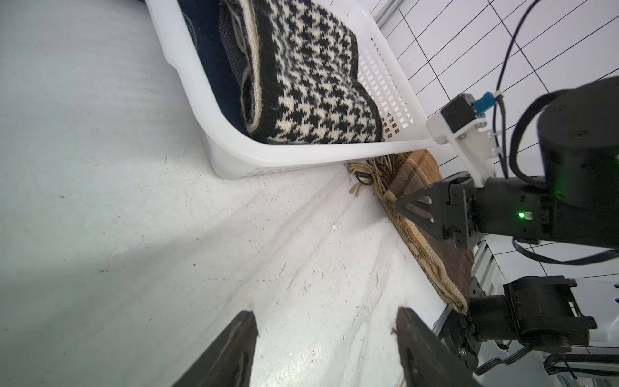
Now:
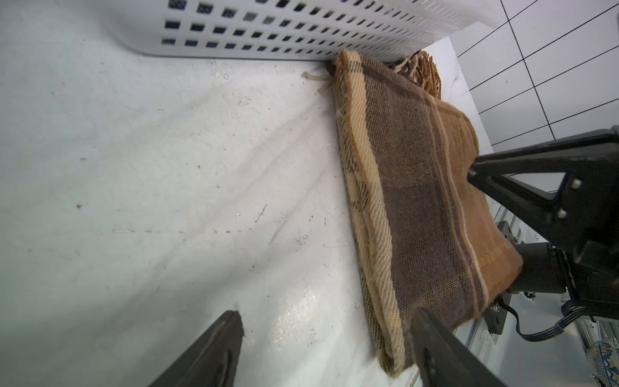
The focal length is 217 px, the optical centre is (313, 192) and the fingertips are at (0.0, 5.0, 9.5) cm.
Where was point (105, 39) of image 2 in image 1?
[209, 173]
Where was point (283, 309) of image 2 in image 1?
[294, 335]
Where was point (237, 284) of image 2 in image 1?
[268, 314]
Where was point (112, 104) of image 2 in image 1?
[210, 208]
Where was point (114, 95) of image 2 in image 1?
[211, 203]
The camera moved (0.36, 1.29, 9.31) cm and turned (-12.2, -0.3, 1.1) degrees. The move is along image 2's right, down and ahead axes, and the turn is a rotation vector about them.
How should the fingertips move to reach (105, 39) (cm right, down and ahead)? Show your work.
Match in image 1: (209, 173)
Lens distortion: small
With the camera's turn undone = (209, 173) rotated by (12.2, 0.3, -1.1) degrees = (205, 127)
Shift in x = 205 − 105 = 100 px
Pixels from centre = 205 − 313 = -108 px
Depth = (focal length × move right − pixels from centre × move ahead) / shift = (217 × 0.36 − (-108) × 9.31) / 100 = (78.12 − (-1005.48)) / 100 = 1083.6 / 100 = 10.8 cm
Right of the camera ≈ -10.4 cm
Down from the camera ≈ -7.1 cm
Offset = (right, down, depth) − fingertips = (-10.4, -7.1, 10.8) − (0.0, 5.0, 9.5) = (-10.4, -12.1, 1.3) cm
Between the fingers? no
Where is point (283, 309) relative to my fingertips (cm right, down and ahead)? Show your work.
Match in image 1: (294, 335)
Lens distortion: small, but non-square pixels can throw off triangulation
Estimated depth ≈ 13.1 cm
Right of the camera ≈ -1.9 cm
Down from the camera ≈ 6.6 cm
Offset = (right, down, depth) − fingertips = (-1.9, 6.6, 13.1) − (0.0, 5.0, 9.5) = (-1.9, 1.6, 3.6) cm
Between the fingers? no
